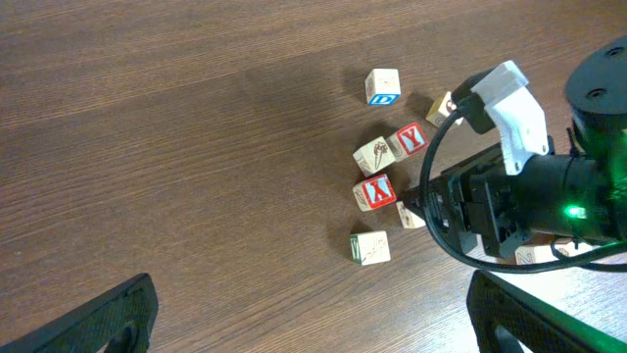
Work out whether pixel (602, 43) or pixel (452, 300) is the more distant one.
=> pixel (602, 43)
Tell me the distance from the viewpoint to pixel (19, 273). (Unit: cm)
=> 29.0
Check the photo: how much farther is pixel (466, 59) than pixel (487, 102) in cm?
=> 20.1
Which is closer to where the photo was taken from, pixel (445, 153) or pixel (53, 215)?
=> pixel (53, 215)
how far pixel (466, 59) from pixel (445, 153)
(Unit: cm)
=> 14.0
